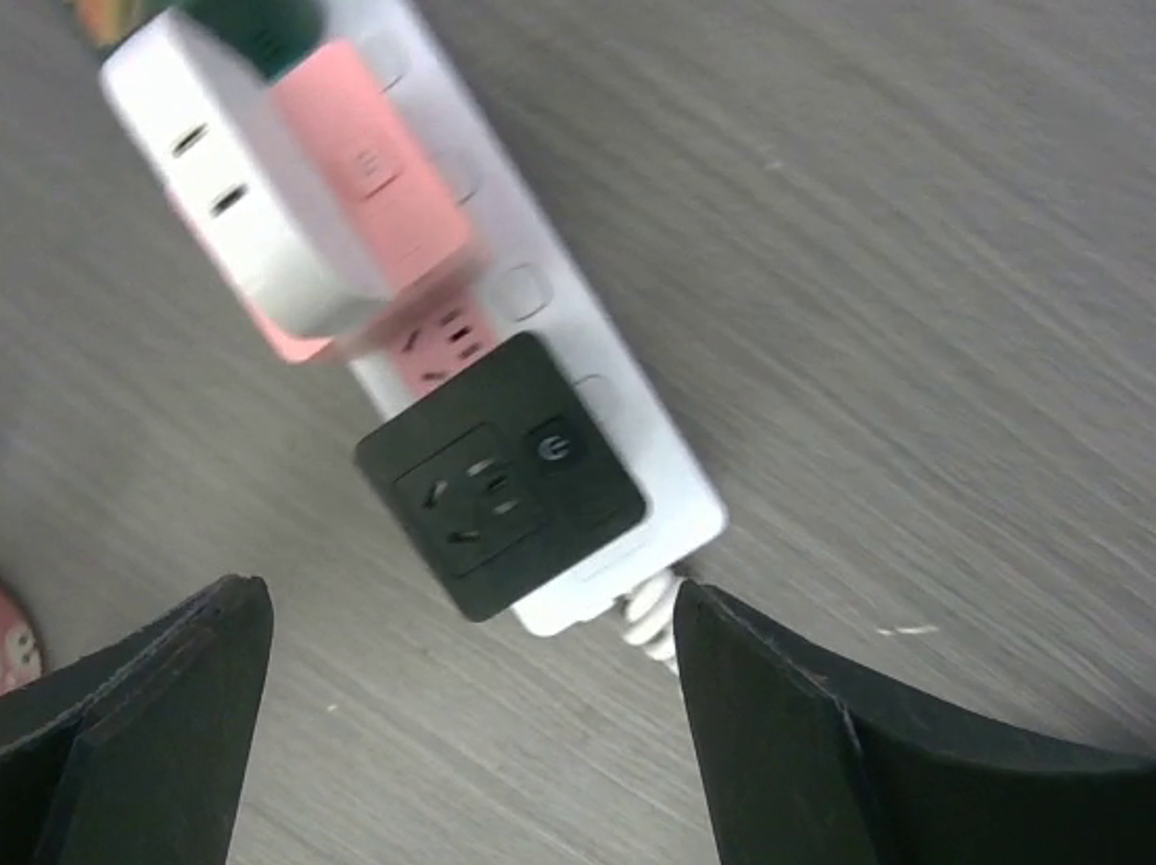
[request] In image coordinates, must the white power strip at <536, 291> move up or down to reach the black adapter at <498, 475>?
[reply] down
[request] Based on the photo, is the black adapter at <498, 475> too wide to grip with fingers that open to 2.7 cm? (yes/no)
[reply] yes
